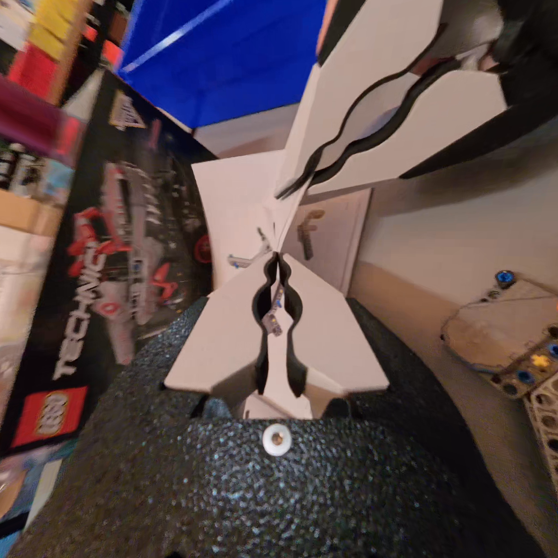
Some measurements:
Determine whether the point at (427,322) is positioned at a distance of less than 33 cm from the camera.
Yes

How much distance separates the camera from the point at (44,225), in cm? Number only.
17.0

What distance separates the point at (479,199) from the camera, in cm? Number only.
14.6

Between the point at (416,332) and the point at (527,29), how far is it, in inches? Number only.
5.4

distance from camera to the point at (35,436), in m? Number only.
0.147

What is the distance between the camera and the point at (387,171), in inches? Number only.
4.4

